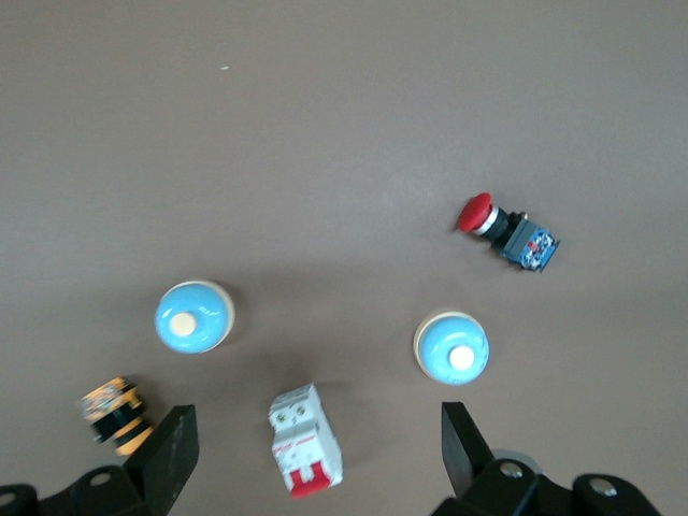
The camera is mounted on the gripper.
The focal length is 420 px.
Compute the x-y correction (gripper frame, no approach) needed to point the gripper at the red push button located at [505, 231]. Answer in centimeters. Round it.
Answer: The gripper should go 15 cm right and 6 cm up.
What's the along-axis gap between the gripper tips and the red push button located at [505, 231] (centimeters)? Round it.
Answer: 19 cm more.
